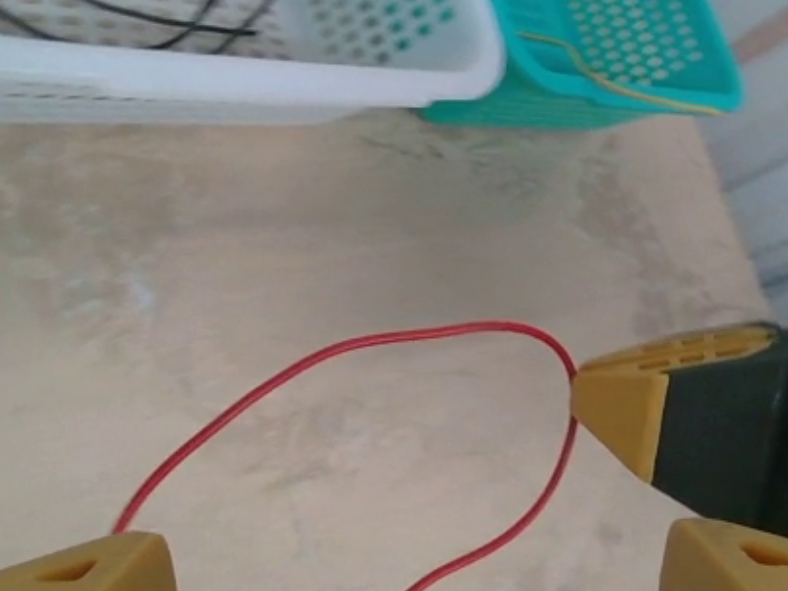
- Aim at the white basket at (380,20) image vertical direction: Up
- the white basket at (380,20) left-right relation to gripper: Left
- depth of the white basket at (380,20): 39.8 centimetres
